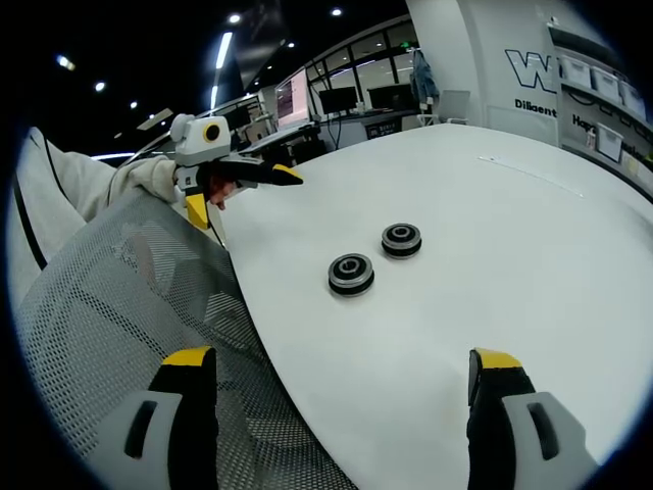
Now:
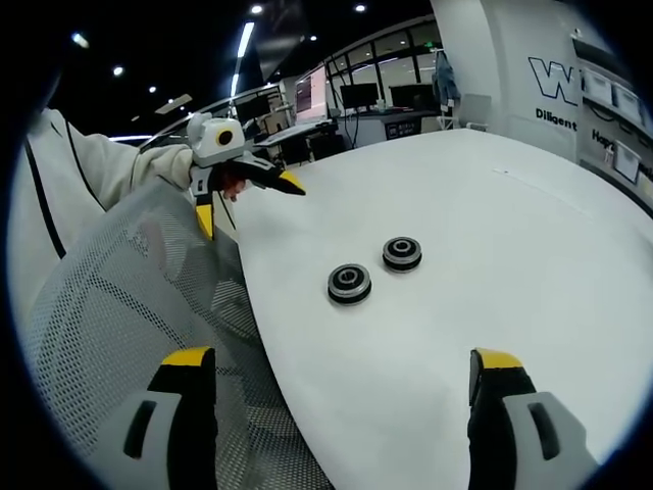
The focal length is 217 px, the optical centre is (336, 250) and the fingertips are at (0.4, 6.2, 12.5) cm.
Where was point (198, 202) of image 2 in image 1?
[188, 193]
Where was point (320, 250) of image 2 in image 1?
[316, 247]
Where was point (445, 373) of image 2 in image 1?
[447, 366]
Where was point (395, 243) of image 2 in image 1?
[394, 229]
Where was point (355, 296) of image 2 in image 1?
[357, 286]
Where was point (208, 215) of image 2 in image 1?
[201, 204]
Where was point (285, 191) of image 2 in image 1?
[280, 184]
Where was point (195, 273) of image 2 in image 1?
[186, 286]
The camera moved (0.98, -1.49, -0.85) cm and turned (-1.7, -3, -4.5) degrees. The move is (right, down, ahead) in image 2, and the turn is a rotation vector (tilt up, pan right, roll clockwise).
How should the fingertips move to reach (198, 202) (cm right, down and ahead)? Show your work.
Same point in image 1: (188, 193)
Lens distortion: too large to triangulate
Estimated depth ~ 22.6 cm
Right of the camera ~ -17.2 cm
Down from the camera ~ -6.0 cm
Offset = (right, down, depth) - fingertips = (-17.2, -6.0, 22.6) - (0.4, 6.2, 12.5) = (-17.6, -12.2, 10.1) cm
Between the fingers? no
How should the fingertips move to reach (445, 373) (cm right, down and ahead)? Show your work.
Same point in image 1: (447, 366)
Lens distortion: too large to triangulate
Estimated depth ~ 13.2 cm
Right of the camera ~ 8.4 cm
Down from the camera ~ 9.4 cm
Offset = (right, down, depth) - fingertips = (8.4, 9.4, 13.2) - (0.4, 6.2, 12.5) = (8.0, 3.2, 0.7) cm
Between the fingers? no
